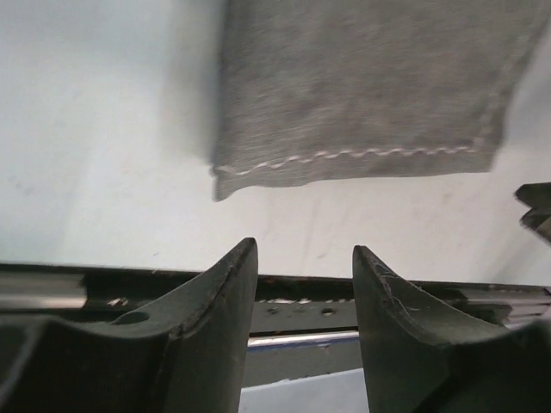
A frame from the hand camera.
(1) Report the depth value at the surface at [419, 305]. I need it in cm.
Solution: The surface at [419, 305] sits 8.1 centimeters from the camera.
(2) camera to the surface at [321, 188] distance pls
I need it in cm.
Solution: Along the camera's viewing axis, the surface at [321, 188] is 26.9 centimeters out.
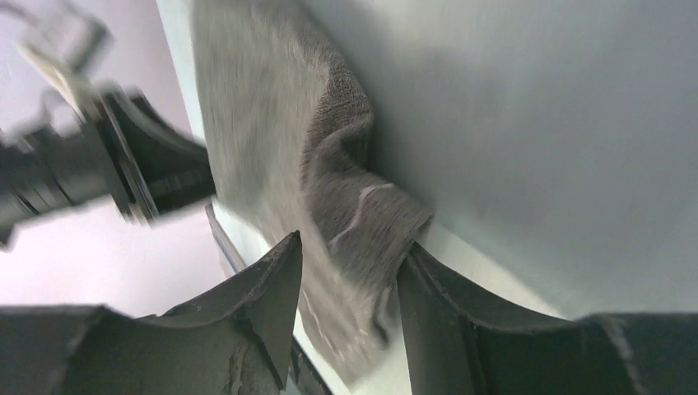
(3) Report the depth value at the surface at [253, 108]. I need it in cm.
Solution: The surface at [253, 108] sits 21.3 centimeters from the camera.
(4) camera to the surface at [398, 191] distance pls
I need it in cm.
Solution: Along the camera's viewing axis, the surface at [398, 191] is 14.0 centimeters out.
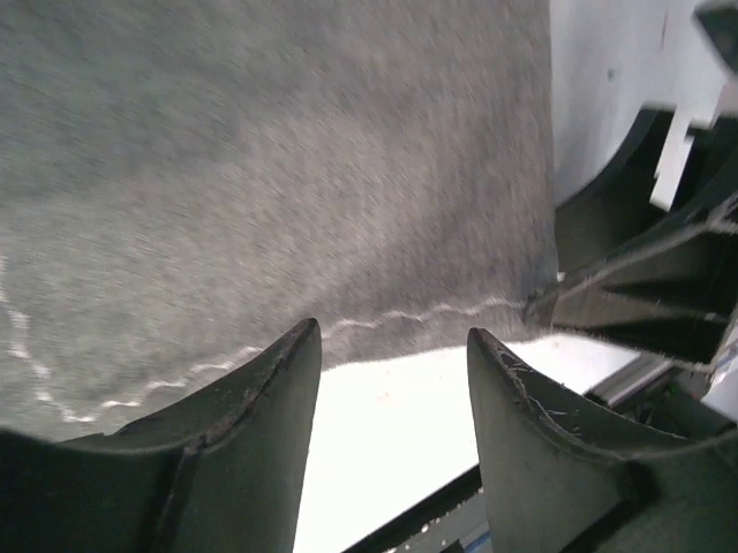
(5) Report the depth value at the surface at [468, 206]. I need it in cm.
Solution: The surface at [468, 206] sits 24.0 centimeters from the camera.
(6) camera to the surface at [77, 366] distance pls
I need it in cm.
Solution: Along the camera's viewing axis, the surface at [77, 366] is 18.8 centimeters out.
